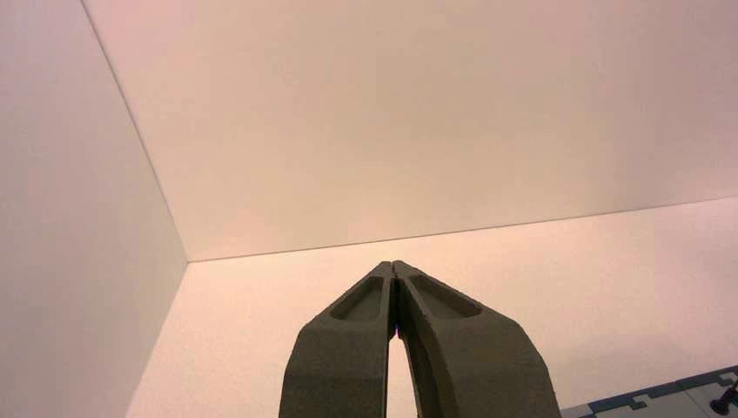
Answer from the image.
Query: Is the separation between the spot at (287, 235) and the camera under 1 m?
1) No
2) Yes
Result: 2
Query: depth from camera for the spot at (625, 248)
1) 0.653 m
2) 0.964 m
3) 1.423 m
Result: 1
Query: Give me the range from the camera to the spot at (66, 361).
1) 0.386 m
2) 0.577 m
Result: 1
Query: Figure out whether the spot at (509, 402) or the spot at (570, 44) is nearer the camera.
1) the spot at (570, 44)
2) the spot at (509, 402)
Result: 2
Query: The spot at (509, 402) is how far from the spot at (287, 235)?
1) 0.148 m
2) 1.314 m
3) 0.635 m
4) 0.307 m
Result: 3
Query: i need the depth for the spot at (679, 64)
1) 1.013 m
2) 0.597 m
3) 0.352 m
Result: 2
